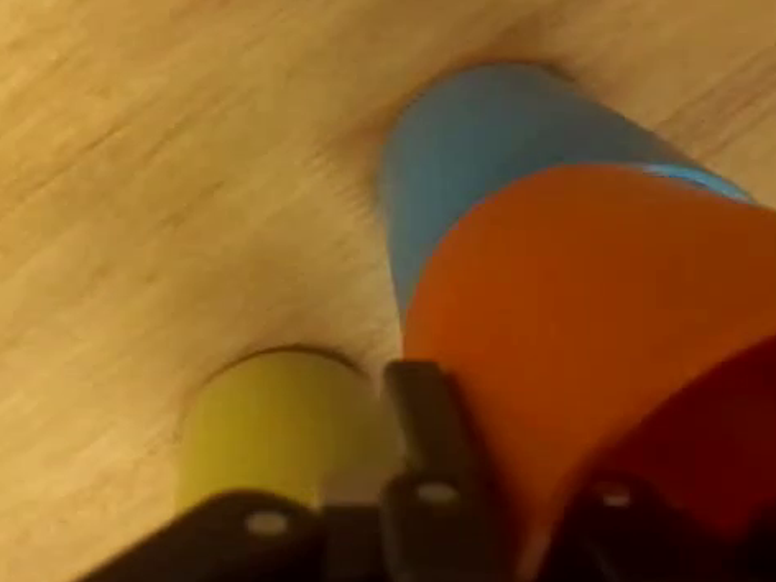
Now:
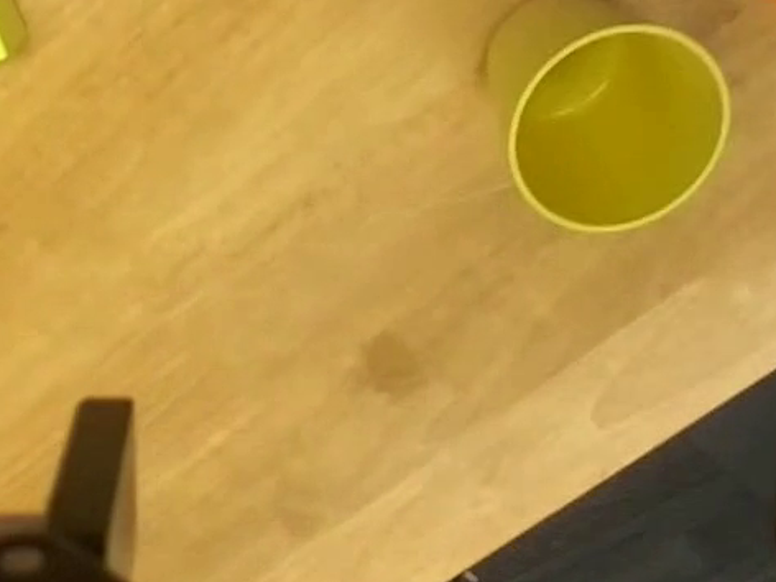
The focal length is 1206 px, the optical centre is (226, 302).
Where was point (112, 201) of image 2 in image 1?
out of view
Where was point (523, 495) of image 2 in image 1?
out of view
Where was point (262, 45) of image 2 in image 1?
out of view
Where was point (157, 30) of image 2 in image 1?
out of view
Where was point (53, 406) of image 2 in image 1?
out of view
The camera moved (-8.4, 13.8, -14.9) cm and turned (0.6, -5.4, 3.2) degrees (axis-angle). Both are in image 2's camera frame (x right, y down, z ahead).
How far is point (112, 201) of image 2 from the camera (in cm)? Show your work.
Same point in image 1: out of view, so can't triangulate
Estimated depth ≈ 52.1 cm
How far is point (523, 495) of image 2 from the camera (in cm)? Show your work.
Same point in image 1: out of view, so can't triangulate
Estimated depth ≈ 61.0 cm
